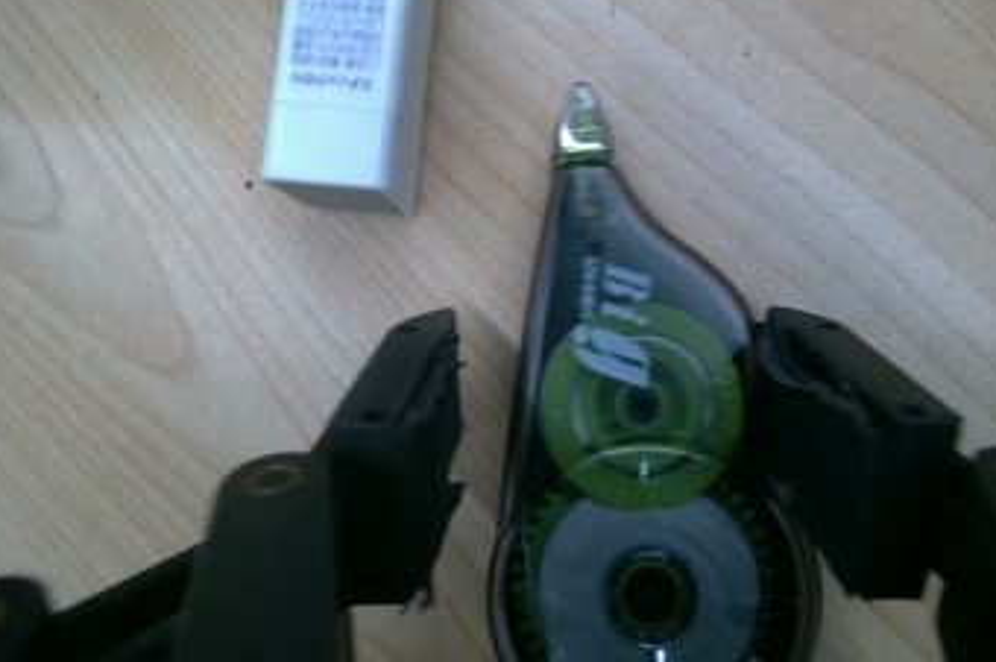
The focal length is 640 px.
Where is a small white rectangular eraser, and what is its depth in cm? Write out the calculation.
Location: (352, 68)
Edges: (276, 73), (425, 88)
Apparent size = sqrt((425 - 276)**2 + (88 - 73)**2) = 150 px
Physical size ~ 2.2 cm
Distance = focal length * physical size / apparent size = 640 * 2.2 / 150 = 9.4 cm
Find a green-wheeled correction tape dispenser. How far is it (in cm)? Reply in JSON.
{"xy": [640, 443], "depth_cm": 8.3}
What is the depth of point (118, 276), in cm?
11.2
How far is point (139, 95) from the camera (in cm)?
11.5
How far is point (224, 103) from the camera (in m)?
0.115
